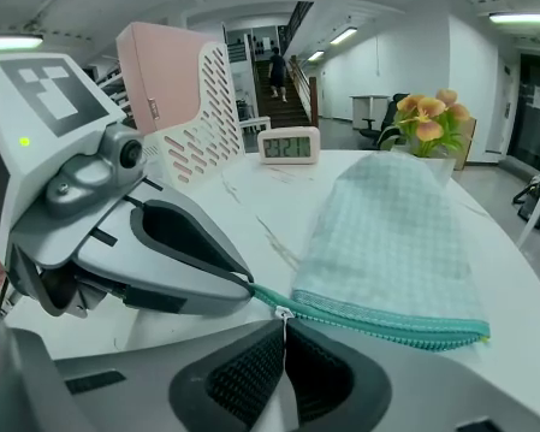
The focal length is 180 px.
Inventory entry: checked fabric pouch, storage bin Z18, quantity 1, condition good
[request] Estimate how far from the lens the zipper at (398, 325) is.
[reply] 3.1 inches
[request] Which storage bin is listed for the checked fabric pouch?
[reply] Bin Z18
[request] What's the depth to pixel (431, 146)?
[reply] 6.4 inches
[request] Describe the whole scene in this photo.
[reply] Gripper jaws are working at a zippered, pale checked fabric pouch on a white tabletop. Other items, including a digital clock and orange flowers, stand farther back on the table. Behind it is an indoor space with white walls, ceiling lights and a person on a staircase.
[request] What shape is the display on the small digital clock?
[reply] Rectangular
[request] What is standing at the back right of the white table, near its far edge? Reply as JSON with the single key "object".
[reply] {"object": "flowers"}
